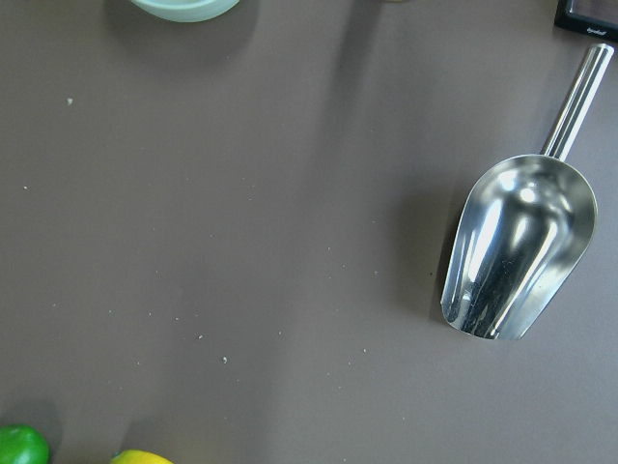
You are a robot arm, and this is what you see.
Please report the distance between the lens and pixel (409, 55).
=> It's 388 millimetres away.
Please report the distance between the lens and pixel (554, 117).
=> 383 millimetres, roughly.
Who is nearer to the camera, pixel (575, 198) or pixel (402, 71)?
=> Pretty sure it's pixel (575, 198).
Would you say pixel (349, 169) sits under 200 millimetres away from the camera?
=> no
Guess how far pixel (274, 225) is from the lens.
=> Somewhere near 373 millimetres.
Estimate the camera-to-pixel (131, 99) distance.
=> 383 millimetres, roughly.
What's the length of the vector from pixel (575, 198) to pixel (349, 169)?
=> Around 174 millimetres, point to point.
